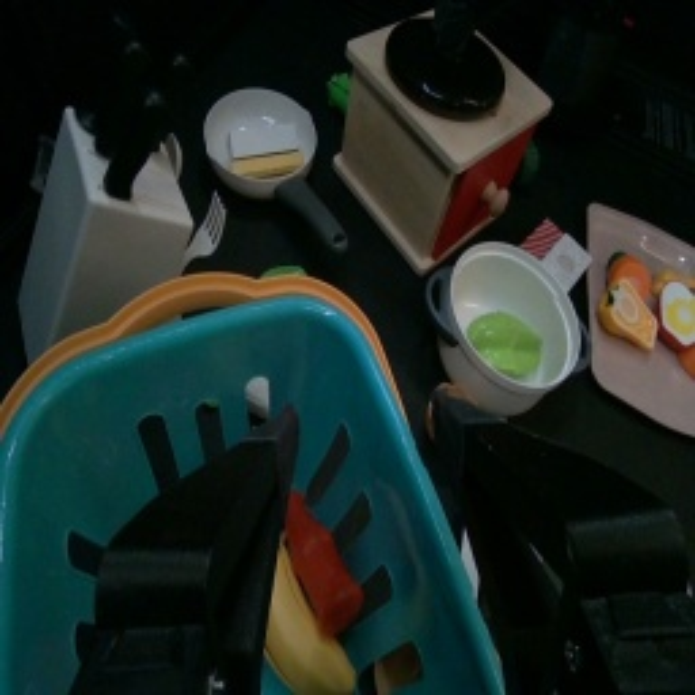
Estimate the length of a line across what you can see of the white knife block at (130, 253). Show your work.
Actual span ≈ 11.0 cm
Edges: (33, 231), (184, 266)
Span in the image = √((184 − 33)² + (266 − 231)²) = 155 px
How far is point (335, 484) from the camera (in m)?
0.263
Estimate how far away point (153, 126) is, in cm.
23.4
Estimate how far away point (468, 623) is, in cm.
17.8
